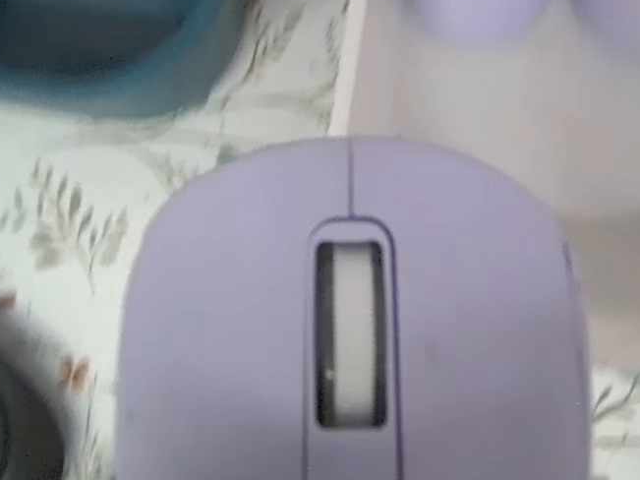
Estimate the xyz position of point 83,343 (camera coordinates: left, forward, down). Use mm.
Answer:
(92, 269, 37)

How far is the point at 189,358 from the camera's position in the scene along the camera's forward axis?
0.228 ft

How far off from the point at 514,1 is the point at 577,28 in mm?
39

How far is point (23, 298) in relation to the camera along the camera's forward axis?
10.76 inches

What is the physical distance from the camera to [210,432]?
0.069 meters

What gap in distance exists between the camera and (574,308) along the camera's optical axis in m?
0.070

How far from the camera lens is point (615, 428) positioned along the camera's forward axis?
0.814ft

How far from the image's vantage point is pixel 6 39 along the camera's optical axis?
292 mm

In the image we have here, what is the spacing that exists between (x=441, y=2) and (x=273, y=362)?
0.220m

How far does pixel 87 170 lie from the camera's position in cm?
27.9

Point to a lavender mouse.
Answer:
[354,425]

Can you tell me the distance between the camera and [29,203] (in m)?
0.279

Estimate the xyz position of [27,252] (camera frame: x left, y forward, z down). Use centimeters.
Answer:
(11.8, 27.6, 0.3)
